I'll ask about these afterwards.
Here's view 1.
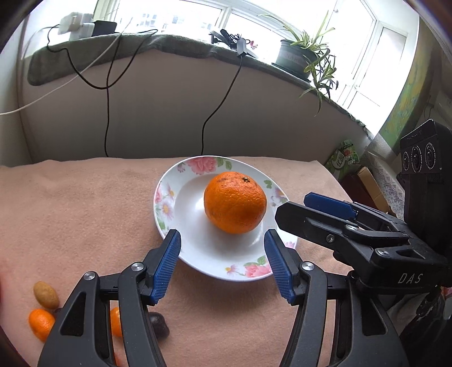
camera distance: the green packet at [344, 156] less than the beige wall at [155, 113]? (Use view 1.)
no
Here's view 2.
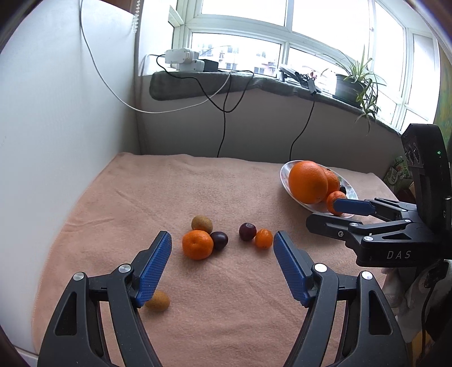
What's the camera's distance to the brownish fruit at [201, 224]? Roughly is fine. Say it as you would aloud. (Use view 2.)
twenty-two centimetres
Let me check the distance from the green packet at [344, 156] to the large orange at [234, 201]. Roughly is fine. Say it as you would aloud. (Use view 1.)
seventy-nine centimetres
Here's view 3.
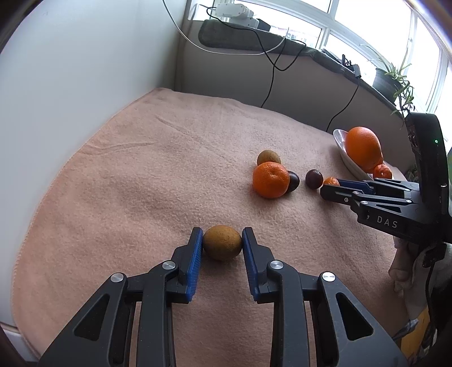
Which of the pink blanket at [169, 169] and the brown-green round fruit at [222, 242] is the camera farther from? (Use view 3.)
the pink blanket
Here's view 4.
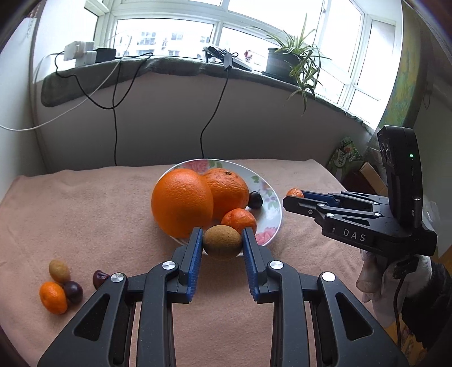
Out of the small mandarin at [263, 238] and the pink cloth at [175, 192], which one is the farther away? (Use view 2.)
the pink cloth
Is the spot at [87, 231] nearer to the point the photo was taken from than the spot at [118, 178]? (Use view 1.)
yes
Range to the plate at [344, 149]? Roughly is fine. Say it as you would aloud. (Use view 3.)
twenty-four centimetres
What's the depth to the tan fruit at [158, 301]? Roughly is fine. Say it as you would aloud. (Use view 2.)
thirteen centimetres
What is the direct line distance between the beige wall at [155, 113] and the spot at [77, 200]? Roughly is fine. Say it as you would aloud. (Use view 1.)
twenty-five centimetres
